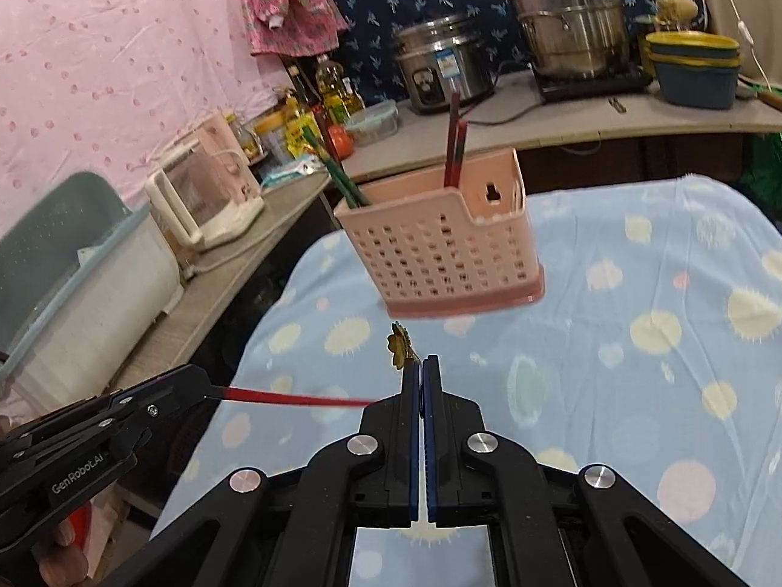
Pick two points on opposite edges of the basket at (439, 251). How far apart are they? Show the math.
Actual span ≈ 16.0 cm
Edges: (422, 169), (455, 314)
Apparent span = √((455 - 422)² + (314 - 169)²) = 149 px
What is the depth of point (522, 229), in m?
0.338
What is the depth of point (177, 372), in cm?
15.2
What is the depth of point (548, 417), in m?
0.279
